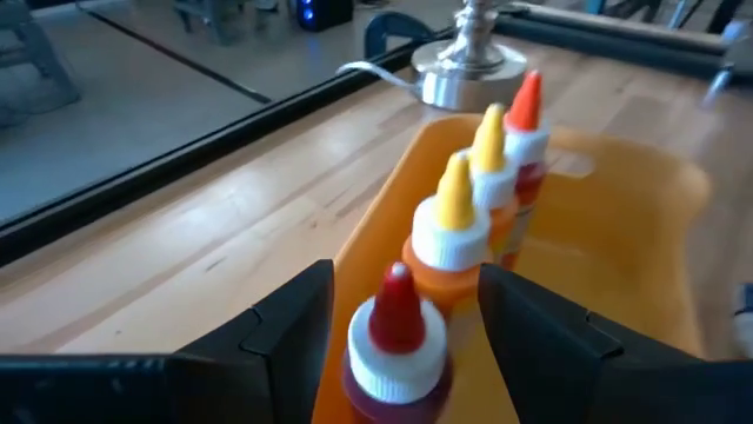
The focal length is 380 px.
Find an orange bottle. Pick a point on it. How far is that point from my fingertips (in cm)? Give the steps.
Where the fingertips would meet: at (414, 281), depth ≈ 11.0 cm
Orange bottle: at (445, 247), depth ≈ 13.5 cm
Forward = object depth - fingertip depth = 13.5 - 11.0 = 2.5 cm
Right of the fingertips ≈ 1.3 cm
Down from the fingertips ≈ -0.7 cm
Straight-line distance = √(forward² + right² + down²) = √(2.5² + 1.3² + (-0.7)²) = 2.9 cm
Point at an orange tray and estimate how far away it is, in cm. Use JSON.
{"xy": [602, 253], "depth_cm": 23.6}
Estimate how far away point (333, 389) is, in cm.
15.9
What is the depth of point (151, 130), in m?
2.215
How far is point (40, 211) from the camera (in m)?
0.266
